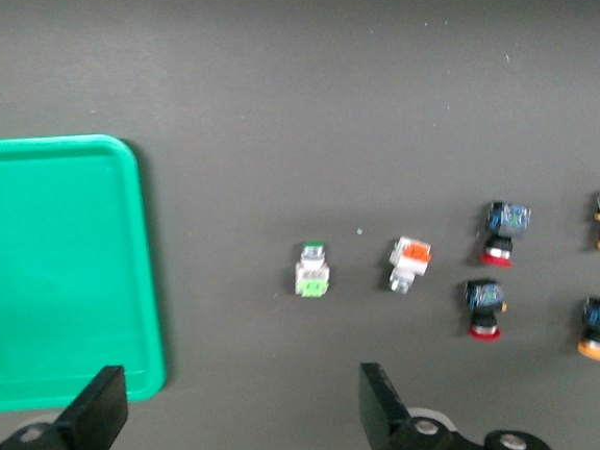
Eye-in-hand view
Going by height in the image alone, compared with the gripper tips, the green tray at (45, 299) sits higher.
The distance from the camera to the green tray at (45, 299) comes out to 503 mm.
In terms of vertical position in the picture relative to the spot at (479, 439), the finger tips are further up.
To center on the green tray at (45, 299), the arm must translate left.
